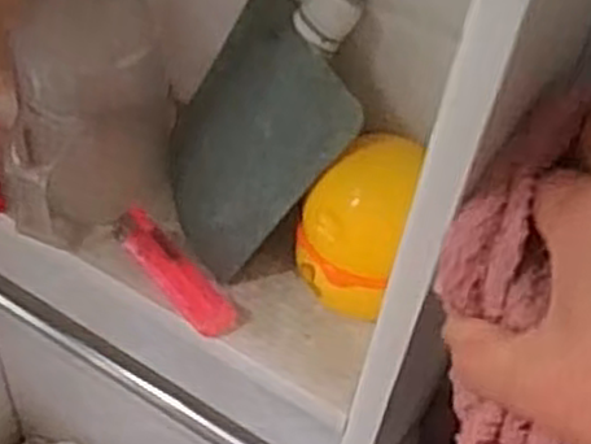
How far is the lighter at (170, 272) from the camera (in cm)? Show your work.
Edge pixels: (120, 220), (230, 333)
True size ~ 7.7 cm
Size in the image = sqrt((230 - 120)**2 + (333 - 220)**2) = 158 px
Focal length ~ 970 px
Distance = focal length * true size / size in the image = 970 * 7.7 / 158 = 47.3 cm
